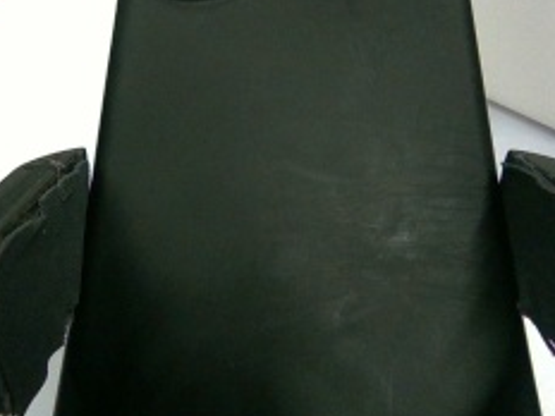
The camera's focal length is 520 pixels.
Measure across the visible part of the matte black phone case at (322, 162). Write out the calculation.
True span ≈ 6.8 cm
Endpoints: (96, 162), (493, 162)
Span in the image = 493 - 96 = 397 px
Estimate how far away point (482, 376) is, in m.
0.078
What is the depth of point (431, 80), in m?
0.094
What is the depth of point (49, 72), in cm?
29.4
